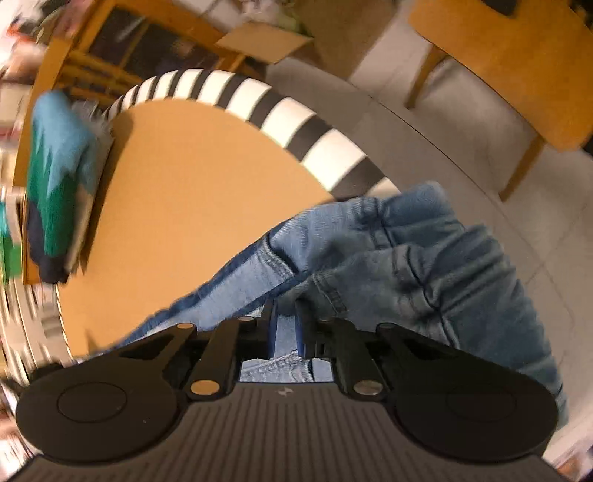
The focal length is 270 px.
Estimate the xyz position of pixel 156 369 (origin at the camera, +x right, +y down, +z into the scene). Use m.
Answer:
(-0.033, 0.031, 0.059)

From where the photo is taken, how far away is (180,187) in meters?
0.216

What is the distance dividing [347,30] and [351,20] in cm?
3.6

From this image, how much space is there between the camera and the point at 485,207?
2.087ft

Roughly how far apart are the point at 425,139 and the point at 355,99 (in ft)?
0.867

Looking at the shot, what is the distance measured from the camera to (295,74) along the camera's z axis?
0.885m

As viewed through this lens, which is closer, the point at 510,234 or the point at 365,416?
the point at 365,416

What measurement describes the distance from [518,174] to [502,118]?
288 mm

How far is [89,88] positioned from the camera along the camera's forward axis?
516mm

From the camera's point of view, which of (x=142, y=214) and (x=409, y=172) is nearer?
(x=142, y=214)

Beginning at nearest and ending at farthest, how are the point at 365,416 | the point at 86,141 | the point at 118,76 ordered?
the point at 365,416
the point at 86,141
the point at 118,76

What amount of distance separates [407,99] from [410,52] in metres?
0.211

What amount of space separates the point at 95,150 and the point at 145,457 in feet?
1.148

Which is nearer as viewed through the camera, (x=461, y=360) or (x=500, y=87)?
(x=461, y=360)

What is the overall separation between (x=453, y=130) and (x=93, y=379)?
88.9 cm

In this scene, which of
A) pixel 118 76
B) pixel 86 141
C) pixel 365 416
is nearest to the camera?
pixel 365 416

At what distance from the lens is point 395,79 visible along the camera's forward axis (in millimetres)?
719

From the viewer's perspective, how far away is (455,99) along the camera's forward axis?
63.4 cm

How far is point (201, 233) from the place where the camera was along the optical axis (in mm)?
206

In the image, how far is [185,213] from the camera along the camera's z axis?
214 mm

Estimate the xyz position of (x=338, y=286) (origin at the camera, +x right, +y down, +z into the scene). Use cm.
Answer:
(2.5, 2.0, 13.5)

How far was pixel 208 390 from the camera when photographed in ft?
0.181

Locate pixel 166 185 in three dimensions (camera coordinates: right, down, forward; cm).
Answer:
(-10.7, -5.4, 22.5)
